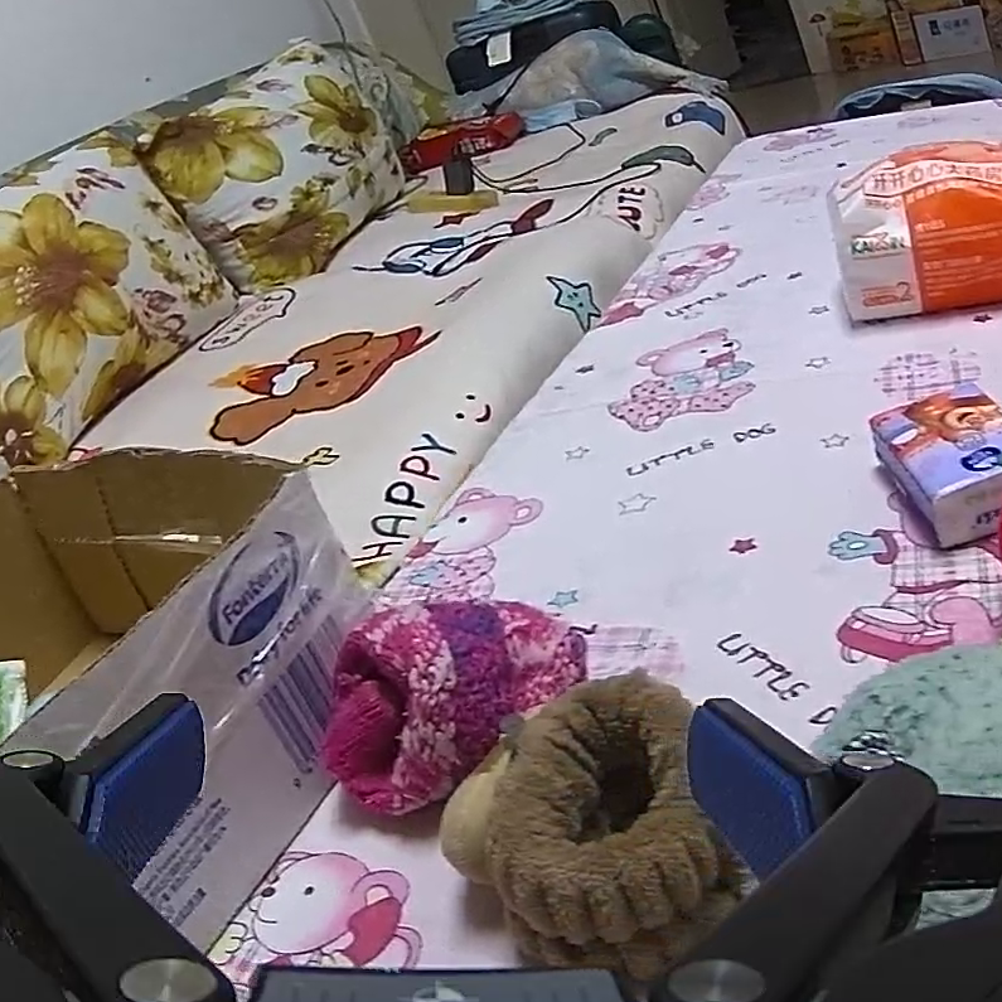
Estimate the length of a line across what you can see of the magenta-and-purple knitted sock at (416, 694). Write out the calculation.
Actual size ≈ 6.5 cm
Edge pixels: (326, 771), (524, 604)
Size in pixels = √((524 - 326)² + (771 - 604)²) = 259 px
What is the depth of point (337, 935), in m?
0.198
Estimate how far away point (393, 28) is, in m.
2.364
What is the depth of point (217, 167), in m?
1.316
